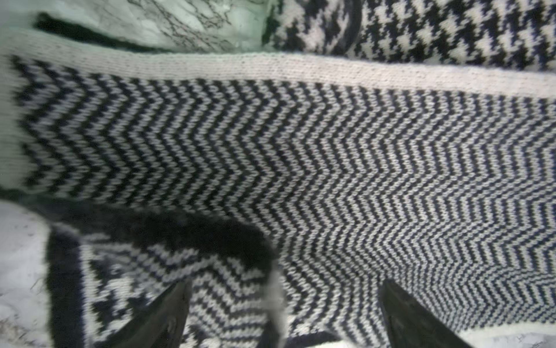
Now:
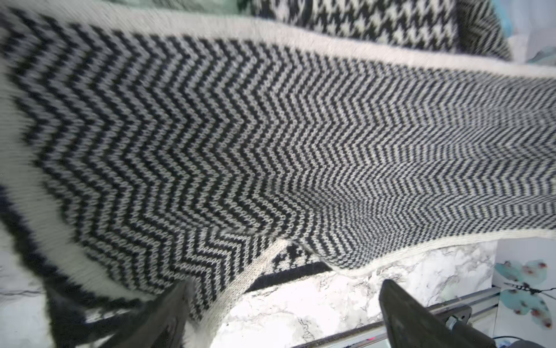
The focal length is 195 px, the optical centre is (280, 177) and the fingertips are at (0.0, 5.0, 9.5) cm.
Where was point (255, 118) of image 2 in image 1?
[273, 170]
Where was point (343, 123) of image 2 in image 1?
[393, 171]
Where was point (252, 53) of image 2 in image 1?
[271, 94]
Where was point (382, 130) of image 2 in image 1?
[446, 179]
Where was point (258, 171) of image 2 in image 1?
[274, 228]
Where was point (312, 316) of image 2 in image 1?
out of view
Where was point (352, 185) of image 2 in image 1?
[399, 245]
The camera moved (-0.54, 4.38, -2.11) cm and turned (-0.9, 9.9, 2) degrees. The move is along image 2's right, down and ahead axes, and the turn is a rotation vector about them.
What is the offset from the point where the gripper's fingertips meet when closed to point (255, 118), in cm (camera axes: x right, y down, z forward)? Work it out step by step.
Same point in image 1: (273, 170)
Lens distortion: small
Corrected for the turn = (273, 170) rotated by (0.9, -9.9, -2) degrees = (238, 168)
Disparity in y = 168 - 118 = 50 px
Pixels from centre = 168 - 177 = -9 px
Depth = (focal length × move down - pixels from centre × move ahead) / disparity = (195 × 4.38 - (-9) × (-2.11)) / 50 = (854.1 - 18.99) / 50 = 835.11 / 50 = 16.7 cm
Right of the camera ≈ -2.1 cm
Down from the camera ≈ -4.7 cm
Offset = (right, down, depth) - fingertips = (-2.1, -4.7, 16.7) - (0.0, 5.0, 9.5) = (-2.1, -9.7, 7.2) cm
Between the fingers? no
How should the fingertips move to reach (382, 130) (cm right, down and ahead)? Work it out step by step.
Same point in image 1: (446, 179)
Lens distortion: small
Corrected for the turn = (446, 179) rotated by (0.9, -9.9, -2) degrees = (395, 171)
Disparity in y = 171 - 130 = 41 px
Pixels from centre = 171 - 177 = -6 px
Depth = (focal length × move down - pixels from centre × move ahead) / disparity = (195 × 4.38 - (-6) × (-2.11)) / 41 = (854.1 - 12.66) / 41 = 841.44 / 41 = 20.5 cm
Right of the camera ≈ 10.7 cm
Down from the camera ≈ -4.6 cm
Offset = (right, down, depth) - fingertips = (10.7, -4.6, 20.5) - (0.0, 5.0, 9.5) = (10.7, -9.6, 11.0) cm
Between the fingers? no
